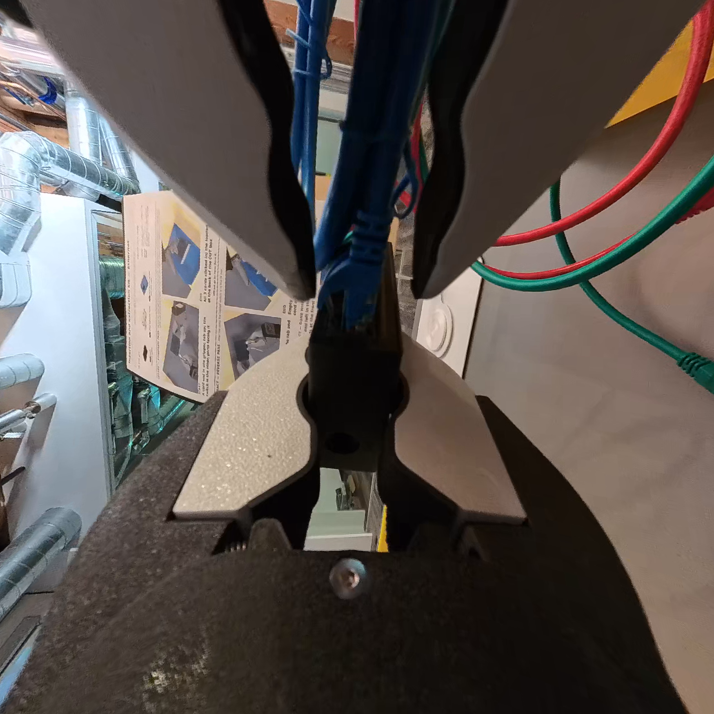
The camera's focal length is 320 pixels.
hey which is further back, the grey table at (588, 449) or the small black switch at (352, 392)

the grey table

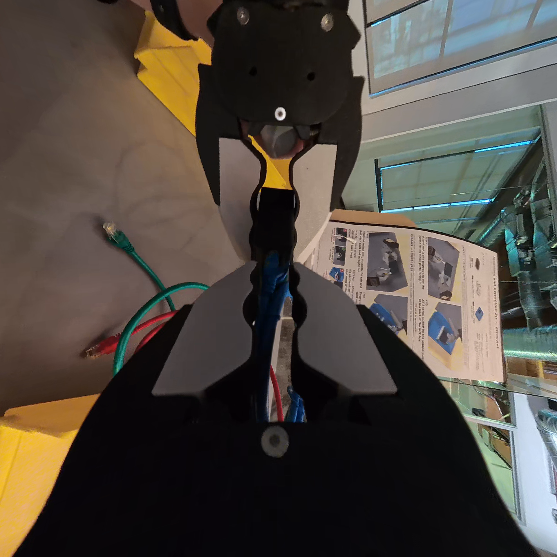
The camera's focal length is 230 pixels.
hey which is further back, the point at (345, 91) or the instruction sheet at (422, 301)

the instruction sheet at (422, 301)

